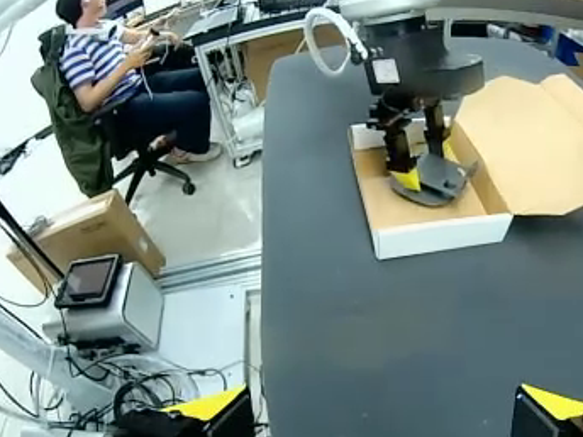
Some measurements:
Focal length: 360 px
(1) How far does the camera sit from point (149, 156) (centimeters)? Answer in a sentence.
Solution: Measured from the camera, point (149, 156) is 186.6 cm away.
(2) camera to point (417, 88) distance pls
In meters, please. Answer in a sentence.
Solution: Point (417, 88) lies at roughly 0.310 m from the camera.
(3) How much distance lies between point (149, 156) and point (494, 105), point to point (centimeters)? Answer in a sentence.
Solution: The Euclidean distance from point (149, 156) to point (494, 105) measures 181.5 cm.
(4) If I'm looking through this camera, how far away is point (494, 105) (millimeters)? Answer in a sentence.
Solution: The depth of point (494, 105) is 404 mm.
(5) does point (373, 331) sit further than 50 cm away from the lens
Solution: No
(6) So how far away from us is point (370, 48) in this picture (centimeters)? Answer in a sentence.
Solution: The distance from the camera to point (370, 48) is 31.8 cm.
